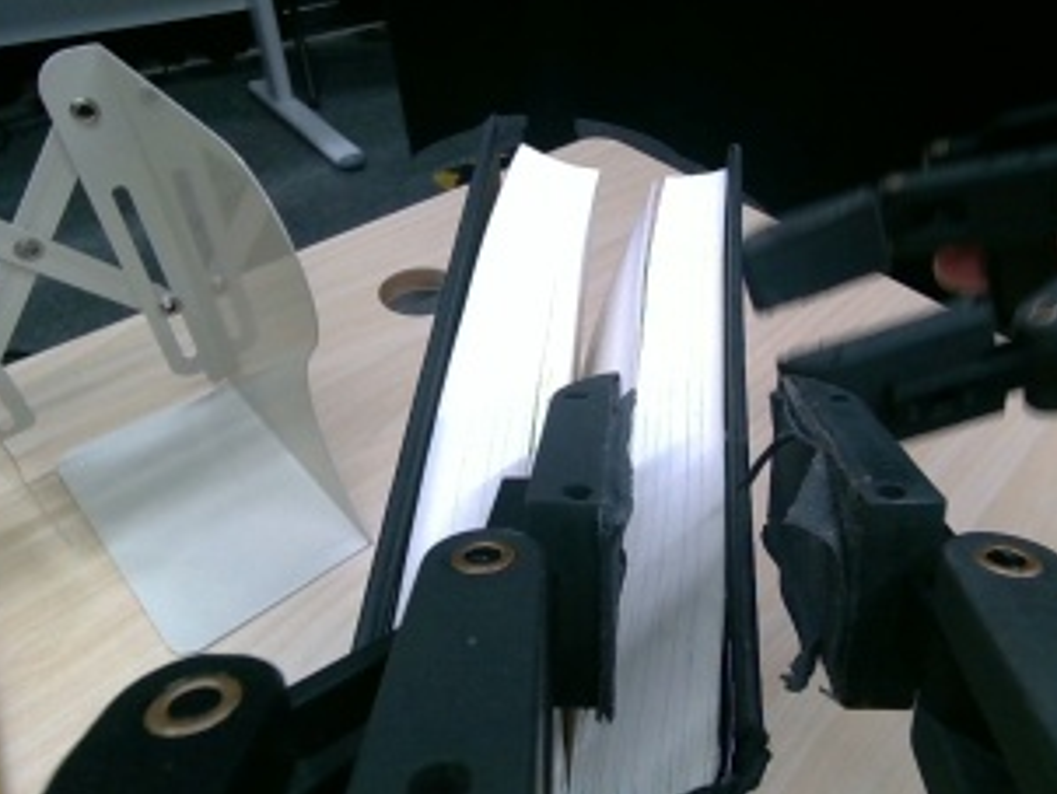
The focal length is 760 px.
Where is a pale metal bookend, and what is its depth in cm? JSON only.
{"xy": [208, 491], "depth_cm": 34.6}
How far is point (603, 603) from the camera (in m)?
0.077
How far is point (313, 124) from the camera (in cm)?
178.8
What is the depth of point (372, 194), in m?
1.665
